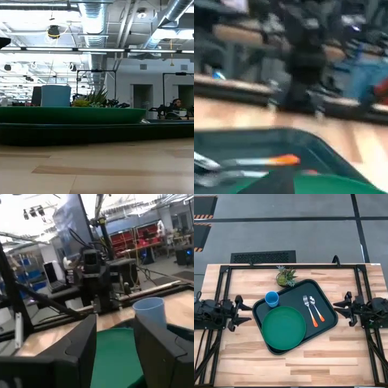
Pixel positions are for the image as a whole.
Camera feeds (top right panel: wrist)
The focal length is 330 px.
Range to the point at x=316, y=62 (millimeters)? 736
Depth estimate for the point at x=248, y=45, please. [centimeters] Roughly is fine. 208
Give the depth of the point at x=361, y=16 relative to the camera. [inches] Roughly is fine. 24
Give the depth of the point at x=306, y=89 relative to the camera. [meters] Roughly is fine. 0.78
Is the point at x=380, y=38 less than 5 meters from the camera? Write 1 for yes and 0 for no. 1
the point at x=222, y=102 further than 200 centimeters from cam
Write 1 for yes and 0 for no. 0
